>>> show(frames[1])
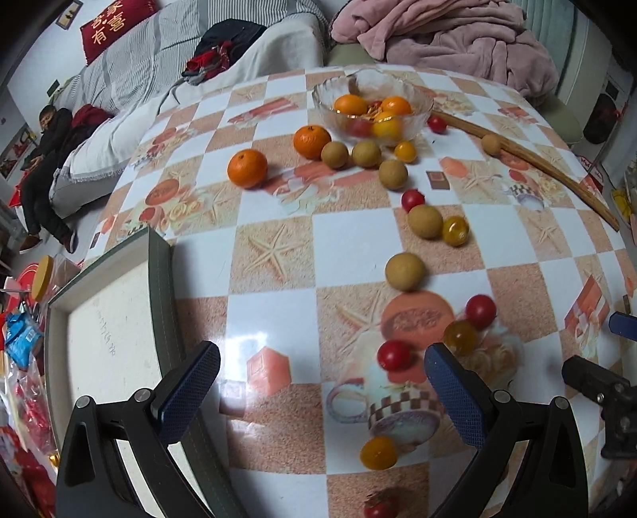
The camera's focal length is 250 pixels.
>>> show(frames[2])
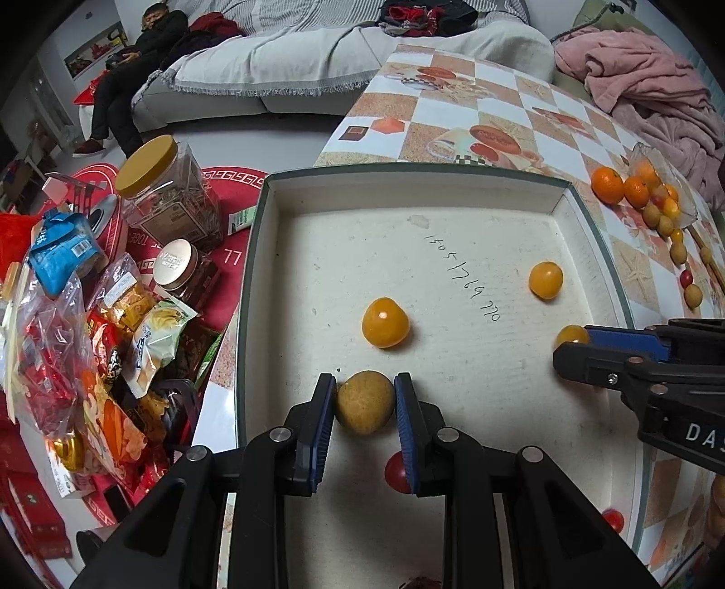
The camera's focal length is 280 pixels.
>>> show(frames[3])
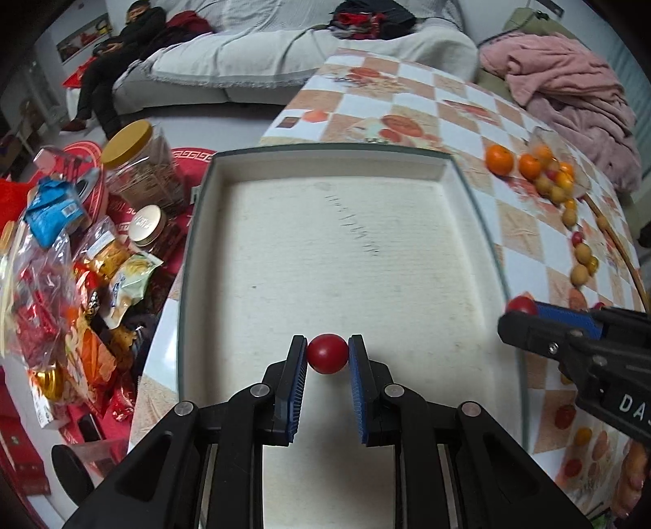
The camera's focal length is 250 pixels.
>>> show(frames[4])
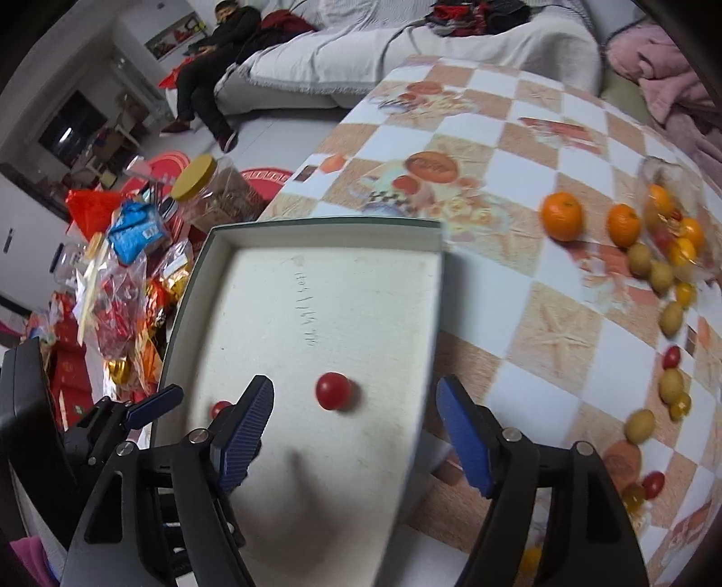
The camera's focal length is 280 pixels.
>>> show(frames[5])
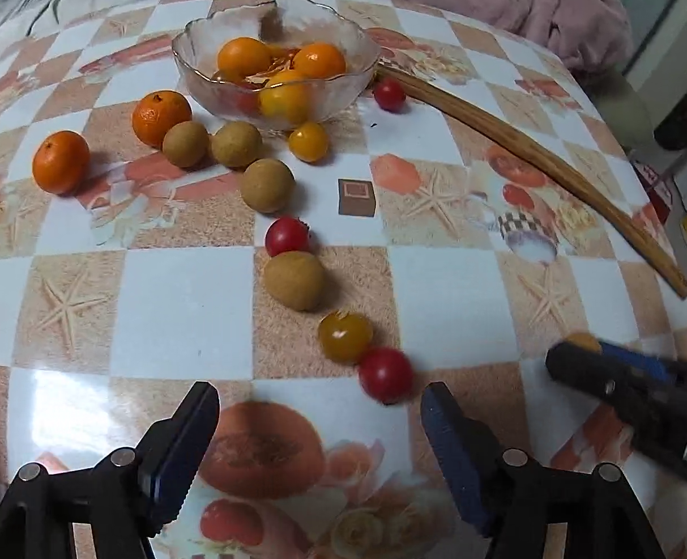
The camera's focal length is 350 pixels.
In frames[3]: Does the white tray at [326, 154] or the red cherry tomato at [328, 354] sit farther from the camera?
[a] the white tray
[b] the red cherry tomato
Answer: a
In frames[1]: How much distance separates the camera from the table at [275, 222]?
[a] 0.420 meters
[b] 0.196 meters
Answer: b
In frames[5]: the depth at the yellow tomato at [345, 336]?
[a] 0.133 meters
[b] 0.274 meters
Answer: a
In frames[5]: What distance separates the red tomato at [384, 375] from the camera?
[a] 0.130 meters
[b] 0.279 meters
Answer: a
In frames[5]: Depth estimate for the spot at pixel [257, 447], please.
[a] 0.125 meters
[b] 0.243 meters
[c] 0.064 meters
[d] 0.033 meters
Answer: a
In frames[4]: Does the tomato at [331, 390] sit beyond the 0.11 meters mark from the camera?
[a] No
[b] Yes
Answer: b
